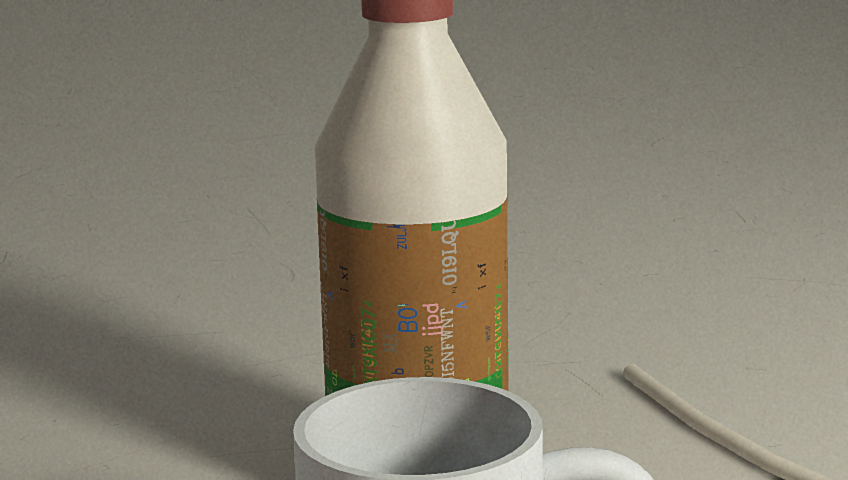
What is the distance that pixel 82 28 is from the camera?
1486mm

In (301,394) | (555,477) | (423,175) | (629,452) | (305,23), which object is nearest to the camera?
(555,477)

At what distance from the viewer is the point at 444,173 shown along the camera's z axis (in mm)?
541

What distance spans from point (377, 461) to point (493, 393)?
0.04 meters

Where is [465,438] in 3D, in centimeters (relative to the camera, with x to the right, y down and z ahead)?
(1.2, 5.8, 49.4)

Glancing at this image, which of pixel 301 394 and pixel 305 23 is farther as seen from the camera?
pixel 305 23

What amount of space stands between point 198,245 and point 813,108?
18.54 inches

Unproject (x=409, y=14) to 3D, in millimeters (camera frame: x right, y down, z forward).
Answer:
(-5, -72, 541)

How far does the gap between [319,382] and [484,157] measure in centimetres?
19.2

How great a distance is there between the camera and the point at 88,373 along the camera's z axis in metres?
0.72

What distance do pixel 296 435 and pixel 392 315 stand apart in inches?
4.08

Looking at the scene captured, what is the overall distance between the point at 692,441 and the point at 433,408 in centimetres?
18.3

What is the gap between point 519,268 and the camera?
0.84m

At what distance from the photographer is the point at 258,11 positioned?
5.076 ft

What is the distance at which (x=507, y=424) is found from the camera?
0.48 meters

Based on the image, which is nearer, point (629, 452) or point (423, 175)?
point (423, 175)

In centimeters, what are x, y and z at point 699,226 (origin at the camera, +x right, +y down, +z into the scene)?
(14.7, -0.7, 90.2)

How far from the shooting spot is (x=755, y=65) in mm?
1281

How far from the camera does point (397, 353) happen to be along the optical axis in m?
0.56

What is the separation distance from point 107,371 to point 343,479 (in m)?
0.31

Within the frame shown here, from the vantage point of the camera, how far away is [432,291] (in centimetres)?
55.2

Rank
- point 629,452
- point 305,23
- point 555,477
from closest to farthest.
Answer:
point 555,477 → point 629,452 → point 305,23

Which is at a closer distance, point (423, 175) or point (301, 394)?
point (423, 175)
